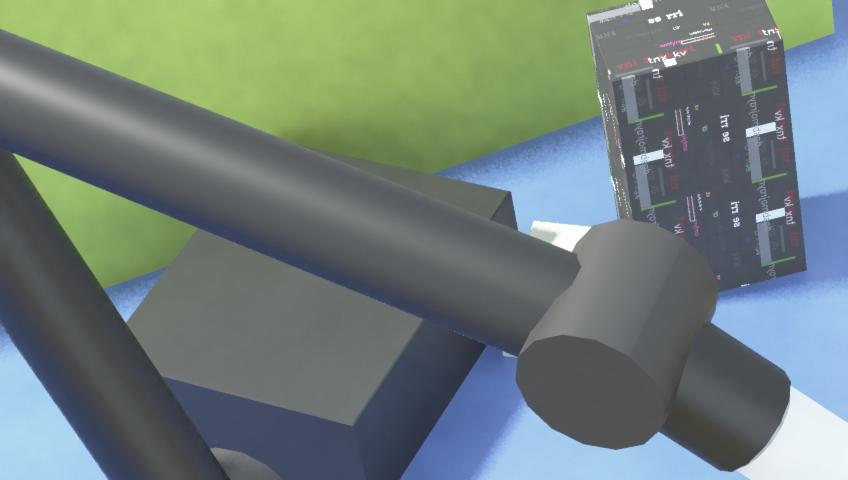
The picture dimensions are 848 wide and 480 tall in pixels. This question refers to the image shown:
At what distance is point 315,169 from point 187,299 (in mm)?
426

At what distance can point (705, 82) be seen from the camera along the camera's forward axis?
5.475ft

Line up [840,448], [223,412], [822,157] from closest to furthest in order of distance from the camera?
[840,448] → [223,412] → [822,157]

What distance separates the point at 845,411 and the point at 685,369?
0.436 meters

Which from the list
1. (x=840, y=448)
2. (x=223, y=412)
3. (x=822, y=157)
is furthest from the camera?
(x=822, y=157)

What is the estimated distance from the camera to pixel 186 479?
1516 mm

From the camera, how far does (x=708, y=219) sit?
173.1 cm

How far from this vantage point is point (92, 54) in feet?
5.732

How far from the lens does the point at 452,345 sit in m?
1.724

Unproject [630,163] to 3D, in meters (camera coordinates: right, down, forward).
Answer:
(0.109, -0.040, 1.695)

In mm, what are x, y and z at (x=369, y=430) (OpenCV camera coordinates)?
(-28, 98, 1655)

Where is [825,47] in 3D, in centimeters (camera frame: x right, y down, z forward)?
(23.9, -11.4, 190.9)

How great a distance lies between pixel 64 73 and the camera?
4.427 feet

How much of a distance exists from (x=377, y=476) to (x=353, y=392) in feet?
0.167

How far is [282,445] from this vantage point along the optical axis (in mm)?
1678

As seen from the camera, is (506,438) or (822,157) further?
(822,157)

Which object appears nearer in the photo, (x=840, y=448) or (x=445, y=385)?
(x=840, y=448)

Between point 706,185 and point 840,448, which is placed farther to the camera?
point 706,185

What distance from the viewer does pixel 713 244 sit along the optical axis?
68.64 inches

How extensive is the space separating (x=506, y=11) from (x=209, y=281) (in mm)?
240

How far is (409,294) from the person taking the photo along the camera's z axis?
1.293 metres

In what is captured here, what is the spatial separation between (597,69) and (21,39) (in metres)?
0.433

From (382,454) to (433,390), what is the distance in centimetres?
5.7
